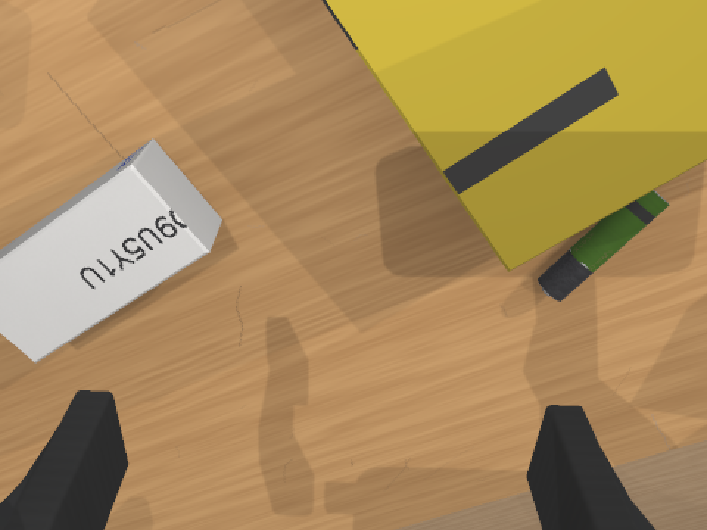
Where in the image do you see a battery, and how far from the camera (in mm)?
[600,245], 192 mm

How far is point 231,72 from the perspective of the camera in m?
0.174

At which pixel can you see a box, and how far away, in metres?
(95, 253), 0.176 metres

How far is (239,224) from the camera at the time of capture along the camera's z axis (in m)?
0.198

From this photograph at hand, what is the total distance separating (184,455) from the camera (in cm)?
24.9

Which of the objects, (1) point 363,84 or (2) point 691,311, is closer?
(1) point 363,84

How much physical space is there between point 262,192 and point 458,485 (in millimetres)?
152

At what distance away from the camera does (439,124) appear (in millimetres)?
149

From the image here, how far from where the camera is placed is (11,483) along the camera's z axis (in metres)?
0.257

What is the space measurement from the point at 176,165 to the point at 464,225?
3.64 inches

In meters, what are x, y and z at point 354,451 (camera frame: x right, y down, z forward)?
(0.000, 0.075, 0.249)

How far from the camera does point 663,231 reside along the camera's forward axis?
0.660 feet

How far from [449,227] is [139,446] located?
0.153 m

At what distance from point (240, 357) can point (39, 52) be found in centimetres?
11.8

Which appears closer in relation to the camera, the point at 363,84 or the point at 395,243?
the point at 363,84

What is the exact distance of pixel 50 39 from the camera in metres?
0.168

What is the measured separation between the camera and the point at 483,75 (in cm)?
14.3

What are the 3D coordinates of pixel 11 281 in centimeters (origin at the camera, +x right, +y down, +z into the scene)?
(-10.2, 0.5, 18.0)
